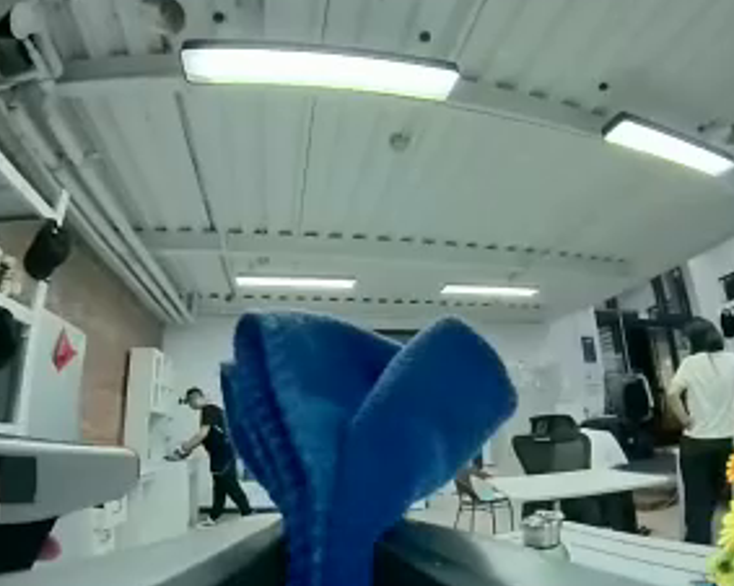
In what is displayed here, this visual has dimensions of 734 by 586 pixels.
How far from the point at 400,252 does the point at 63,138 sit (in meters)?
2.941

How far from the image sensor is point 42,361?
1310mm

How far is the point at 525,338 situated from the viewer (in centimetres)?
518.0

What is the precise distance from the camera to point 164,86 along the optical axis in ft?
5.751

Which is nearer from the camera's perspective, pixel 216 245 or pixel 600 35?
pixel 600 35

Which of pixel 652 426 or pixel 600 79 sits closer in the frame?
pixel 600 79

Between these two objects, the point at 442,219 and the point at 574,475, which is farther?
the point at 442,219

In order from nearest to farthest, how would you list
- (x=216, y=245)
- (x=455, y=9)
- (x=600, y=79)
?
1. (x=455, y=9)
2. (x=600, y=79)
3. (x=216, y=245)

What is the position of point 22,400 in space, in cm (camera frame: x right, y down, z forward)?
(-125.1, 37.4, 107.9)

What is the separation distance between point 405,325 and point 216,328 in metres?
2.473

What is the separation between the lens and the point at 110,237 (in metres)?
2.665

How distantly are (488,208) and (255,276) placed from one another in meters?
2.267

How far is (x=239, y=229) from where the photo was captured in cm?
351.4

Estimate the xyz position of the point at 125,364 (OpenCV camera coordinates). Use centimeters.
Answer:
(-242.7, 69.5, 346.2)

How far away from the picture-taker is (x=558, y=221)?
11.802 ft

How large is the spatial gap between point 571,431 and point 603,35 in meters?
2.225

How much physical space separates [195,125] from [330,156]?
93.8 centimetres

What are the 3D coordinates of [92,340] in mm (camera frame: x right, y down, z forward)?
(-2276, 371, 2773)

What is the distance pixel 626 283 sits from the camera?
4623 mm

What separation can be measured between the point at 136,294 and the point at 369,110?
3117 millimetres

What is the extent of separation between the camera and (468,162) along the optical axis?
280.9 cm

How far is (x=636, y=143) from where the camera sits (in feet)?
6.594

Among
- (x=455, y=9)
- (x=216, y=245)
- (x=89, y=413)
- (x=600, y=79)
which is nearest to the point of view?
(x=455, y=9)
